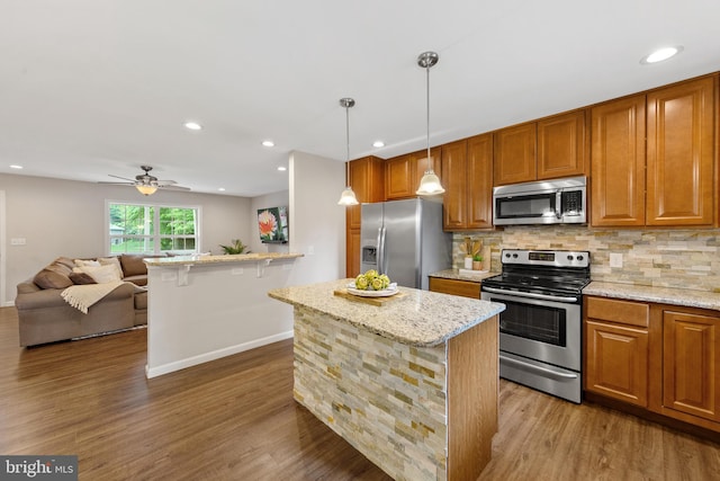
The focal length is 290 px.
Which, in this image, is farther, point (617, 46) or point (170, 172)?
point (170, 172)

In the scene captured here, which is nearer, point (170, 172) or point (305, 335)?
point (305, 335)

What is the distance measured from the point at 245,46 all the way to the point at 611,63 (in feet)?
7.34

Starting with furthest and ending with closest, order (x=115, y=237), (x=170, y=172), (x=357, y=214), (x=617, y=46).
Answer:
(x=115, y=237)
(x=170, y=172)
(x=357, y=214)
(x=617, y=46)

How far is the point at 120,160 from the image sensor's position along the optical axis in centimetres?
411

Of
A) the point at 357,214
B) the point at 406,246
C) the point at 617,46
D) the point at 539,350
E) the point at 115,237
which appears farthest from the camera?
the point at 115,237

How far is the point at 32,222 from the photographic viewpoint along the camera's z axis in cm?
527

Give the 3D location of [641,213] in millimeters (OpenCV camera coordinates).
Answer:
(2144, -205, 2215)

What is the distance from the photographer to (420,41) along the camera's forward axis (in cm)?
161

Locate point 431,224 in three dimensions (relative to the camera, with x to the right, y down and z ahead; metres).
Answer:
(0.79, -0.17, 3.23)

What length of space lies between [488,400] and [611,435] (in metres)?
0.98

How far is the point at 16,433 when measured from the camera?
190 cm

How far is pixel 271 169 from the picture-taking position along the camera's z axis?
4762 millimetres

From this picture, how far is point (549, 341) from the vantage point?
7.69 ft

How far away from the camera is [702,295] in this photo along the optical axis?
1982 mm

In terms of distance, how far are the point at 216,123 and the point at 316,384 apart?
2.50 metres

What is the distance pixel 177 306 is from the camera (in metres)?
2.87

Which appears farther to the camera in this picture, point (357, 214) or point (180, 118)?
point (357, 214)

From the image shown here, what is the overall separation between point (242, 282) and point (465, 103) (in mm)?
2876

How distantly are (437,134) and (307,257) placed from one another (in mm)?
2114

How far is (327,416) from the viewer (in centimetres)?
197

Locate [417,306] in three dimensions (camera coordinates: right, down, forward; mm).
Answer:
(330, 378, 1657)

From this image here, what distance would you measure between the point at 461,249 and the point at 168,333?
3261 millimetres
